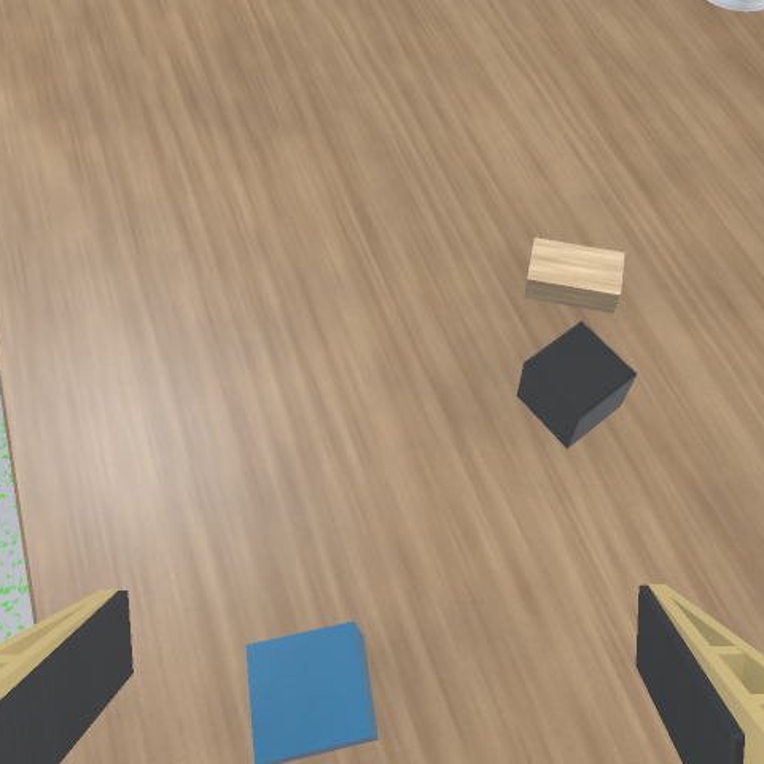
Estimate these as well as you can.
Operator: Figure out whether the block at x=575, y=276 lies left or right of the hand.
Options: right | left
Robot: right
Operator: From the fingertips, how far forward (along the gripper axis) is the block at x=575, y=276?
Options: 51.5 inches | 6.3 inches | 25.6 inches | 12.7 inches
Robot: 6.3 inches
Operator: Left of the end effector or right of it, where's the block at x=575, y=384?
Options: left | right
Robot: right
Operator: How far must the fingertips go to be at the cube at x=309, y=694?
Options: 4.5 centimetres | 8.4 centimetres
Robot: 8.4 centimetres
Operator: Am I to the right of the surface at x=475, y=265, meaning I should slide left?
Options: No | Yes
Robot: No
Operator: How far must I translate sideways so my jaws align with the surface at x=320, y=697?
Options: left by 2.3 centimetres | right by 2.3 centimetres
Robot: left by 2.3 centimetres
